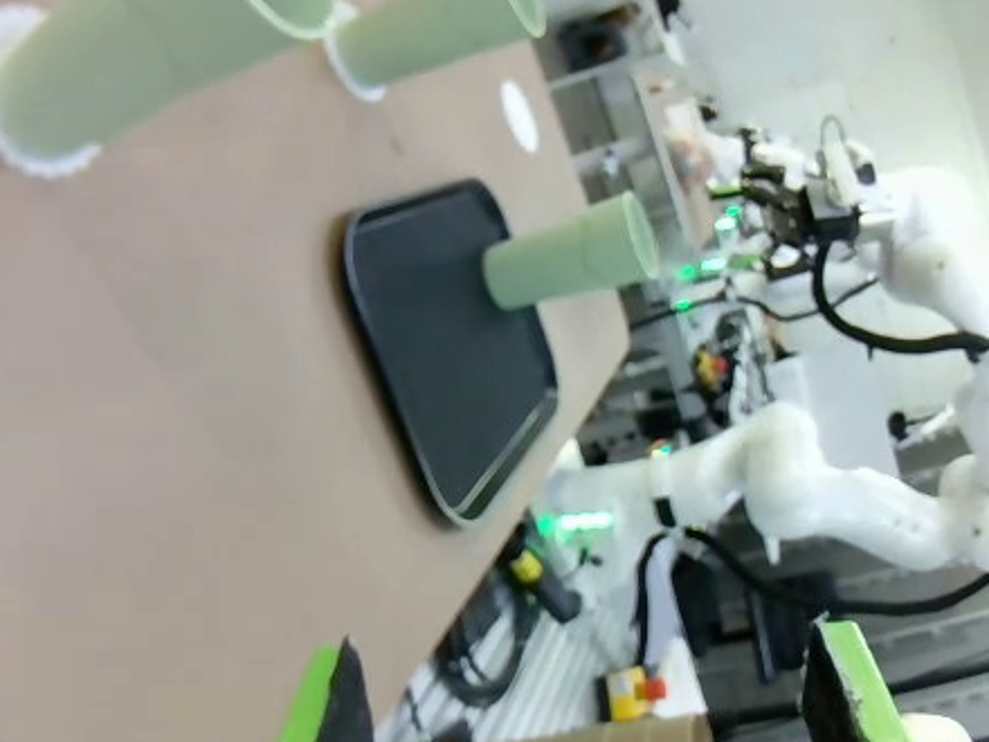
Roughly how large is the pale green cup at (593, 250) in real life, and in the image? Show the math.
Actual span ≈ 17.3 cm
Opposite edges: (489, 286), (653, 231)
Span in the image = √((653 - 489)² + (286 - 231)²) = 173 px
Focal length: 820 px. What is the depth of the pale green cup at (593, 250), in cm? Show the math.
Depth = focal length × actual span / span in the image = 820 × 17.3 / 173 = 82.0 cm
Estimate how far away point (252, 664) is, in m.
0.406
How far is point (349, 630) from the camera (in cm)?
48.8
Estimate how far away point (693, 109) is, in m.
2.451
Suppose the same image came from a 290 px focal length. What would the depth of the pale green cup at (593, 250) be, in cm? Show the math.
Depth = focal length × actual span / span in the image = 290 × 17.3 / 173 = 29.0 cm
